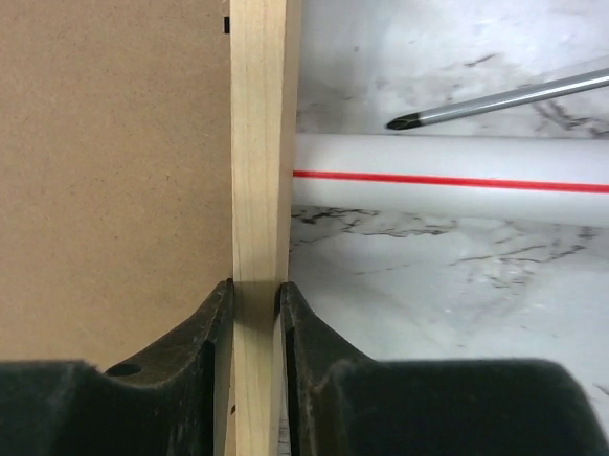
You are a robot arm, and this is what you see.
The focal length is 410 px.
What is the current distance between the fingertips and the wood strip @ (266, 9)? A rough figure will do.
0.09 m
